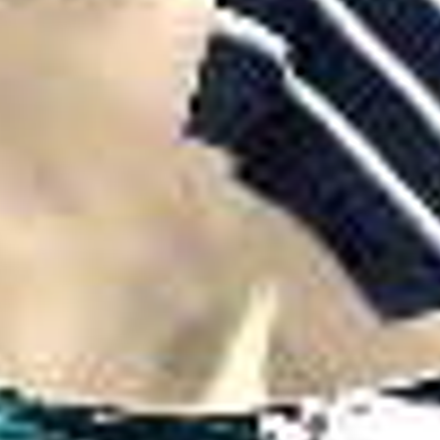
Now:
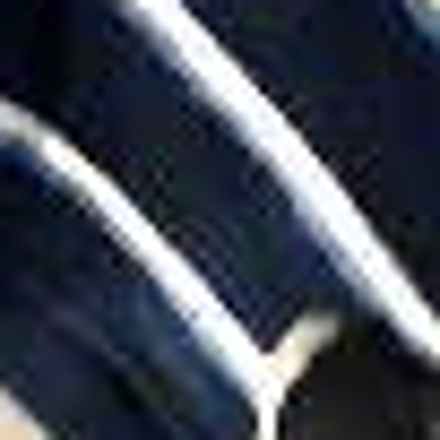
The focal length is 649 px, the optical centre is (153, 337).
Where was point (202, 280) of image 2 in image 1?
[348, 132]
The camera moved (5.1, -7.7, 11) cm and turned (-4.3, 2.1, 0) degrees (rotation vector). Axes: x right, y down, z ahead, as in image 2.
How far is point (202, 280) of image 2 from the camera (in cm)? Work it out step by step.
Match in image 1: (348, 132)
Lens distortion: too large to triangulate
Depth: about 9.8 cm
